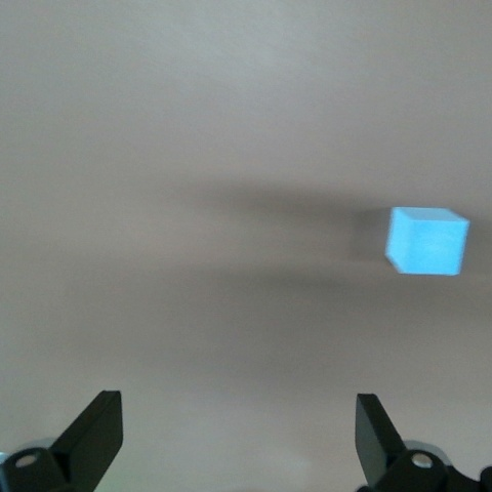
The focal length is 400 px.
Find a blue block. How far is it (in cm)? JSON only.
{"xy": [424, 245], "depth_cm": 38.4}
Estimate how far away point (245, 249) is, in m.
0.476
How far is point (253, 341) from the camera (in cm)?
51.8
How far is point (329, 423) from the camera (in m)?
0.559
